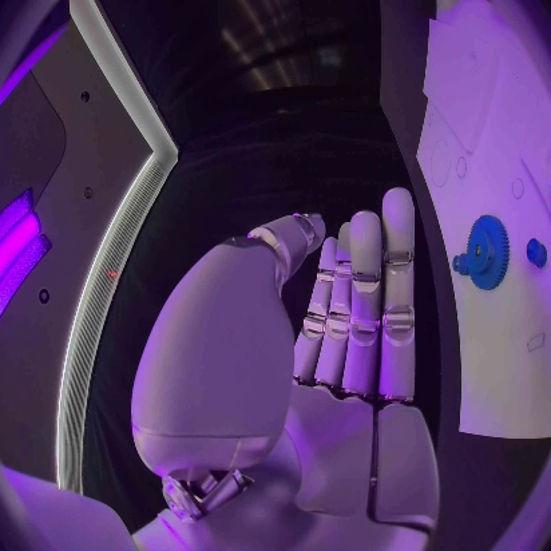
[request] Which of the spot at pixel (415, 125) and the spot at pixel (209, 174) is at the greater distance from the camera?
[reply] That's the spot at pixel (209, 174).
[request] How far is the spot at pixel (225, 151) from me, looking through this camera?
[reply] About 48.1 inches.
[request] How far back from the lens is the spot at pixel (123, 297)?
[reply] Approximately 41.4 inches.
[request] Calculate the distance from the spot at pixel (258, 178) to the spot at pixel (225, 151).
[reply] Around 17.9 inches.
